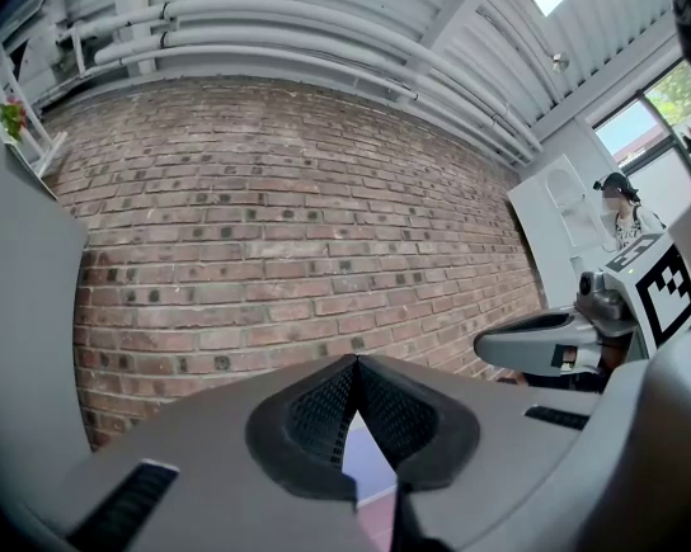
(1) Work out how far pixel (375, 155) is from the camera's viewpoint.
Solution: Close to 80.1 centimeters.
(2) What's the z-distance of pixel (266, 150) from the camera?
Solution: Looks like 61.7 centimeters.
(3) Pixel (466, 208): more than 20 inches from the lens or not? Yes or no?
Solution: Yes.
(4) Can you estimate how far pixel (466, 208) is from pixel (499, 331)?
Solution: Straight line: 108.2 centimeters.
